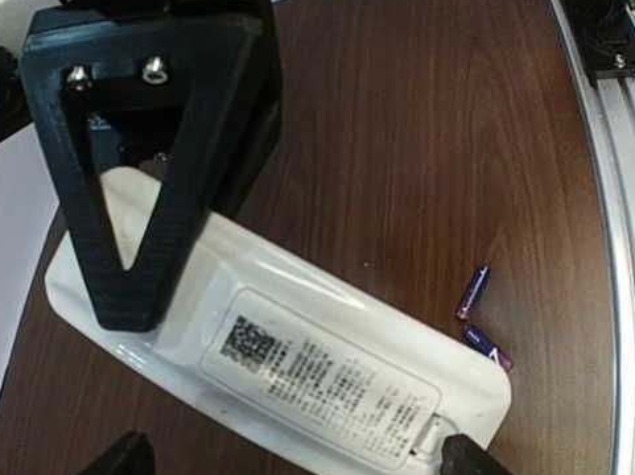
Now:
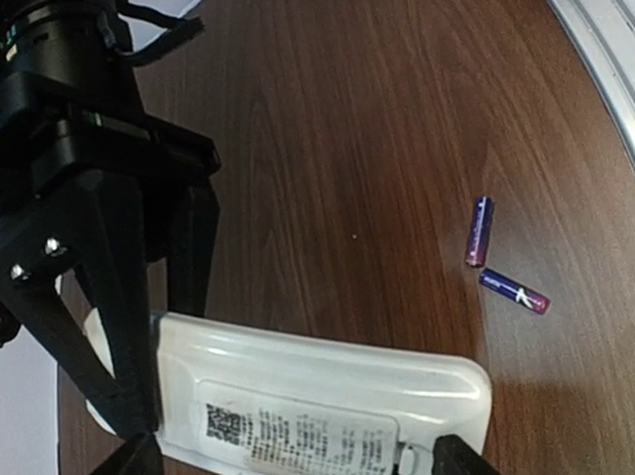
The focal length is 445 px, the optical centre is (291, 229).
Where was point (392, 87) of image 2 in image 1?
[434, 149]
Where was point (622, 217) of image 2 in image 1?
[589, 316]
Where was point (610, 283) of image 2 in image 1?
[565, 364]
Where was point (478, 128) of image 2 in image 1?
[496, 209]
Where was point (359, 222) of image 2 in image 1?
[373, 253]
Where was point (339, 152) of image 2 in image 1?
[372, 188]
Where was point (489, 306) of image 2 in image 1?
hidden
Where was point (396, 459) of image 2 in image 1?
[423, 432]
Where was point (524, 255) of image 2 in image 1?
[504, 322]
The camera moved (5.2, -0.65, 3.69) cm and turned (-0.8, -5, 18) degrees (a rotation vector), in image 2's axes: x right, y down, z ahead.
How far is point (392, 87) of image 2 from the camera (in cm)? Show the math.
Same point in image 1: (434, 149)
Lens distortion: too large to triangulate
Estimated depth ≈ 33.3 cm
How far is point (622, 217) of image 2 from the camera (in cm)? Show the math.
Same point in image 1: (589, 316)
Lens distortion: too large to triangulate
Estimated depth ≈ 20.8 cm
